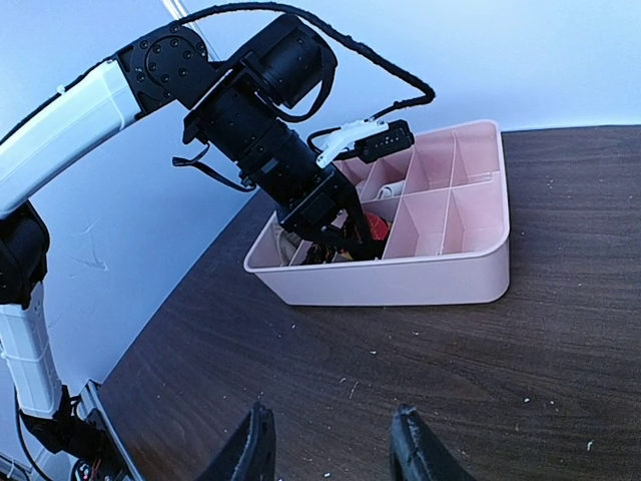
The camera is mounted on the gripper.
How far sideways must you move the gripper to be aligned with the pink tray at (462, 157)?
Estimate: 0.179 m to the right.
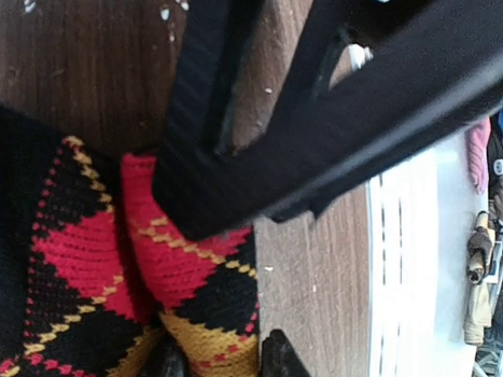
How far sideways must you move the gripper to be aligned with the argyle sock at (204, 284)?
Estimate: 0.004 m to the left.
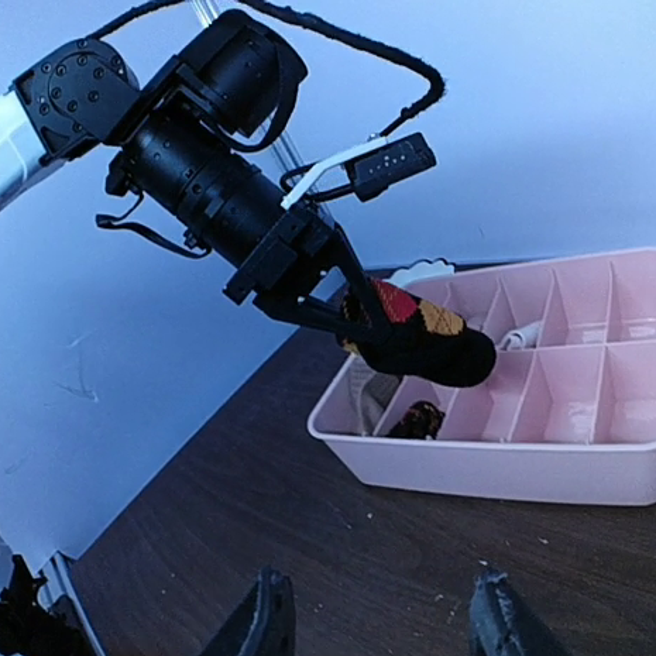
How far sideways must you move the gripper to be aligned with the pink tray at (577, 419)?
Estimate: 0.175 m to the right.
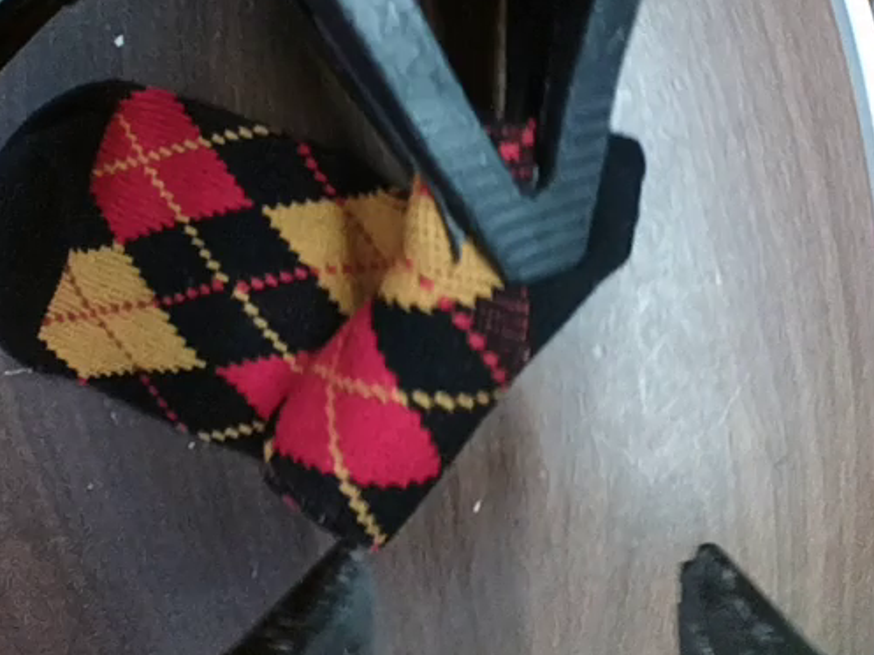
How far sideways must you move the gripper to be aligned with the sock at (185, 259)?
Estimate: 0.076 m to the left.
